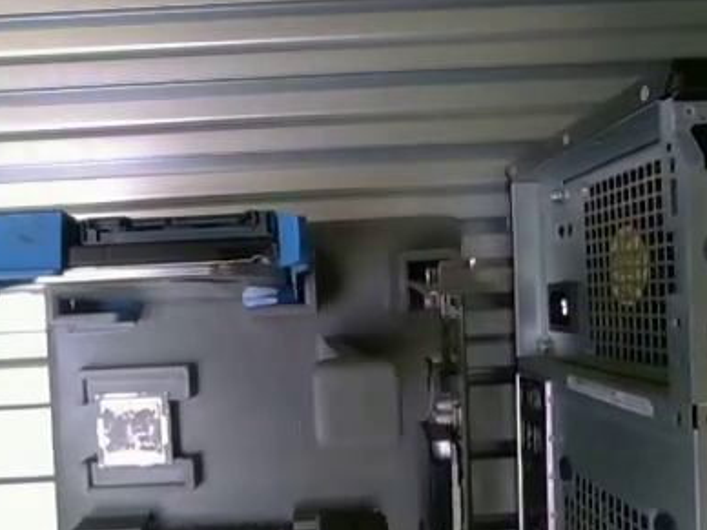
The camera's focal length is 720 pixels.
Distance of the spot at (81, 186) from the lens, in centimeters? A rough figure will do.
Roughly 37 cm
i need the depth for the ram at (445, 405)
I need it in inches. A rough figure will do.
Roughly 12 in
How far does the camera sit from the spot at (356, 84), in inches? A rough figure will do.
Roughly 15 in
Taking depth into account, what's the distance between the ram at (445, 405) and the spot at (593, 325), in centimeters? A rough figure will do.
Roughly 7 cm
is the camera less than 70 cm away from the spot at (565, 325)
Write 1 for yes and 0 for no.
1
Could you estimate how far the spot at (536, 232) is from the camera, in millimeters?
Roughly 376 mm
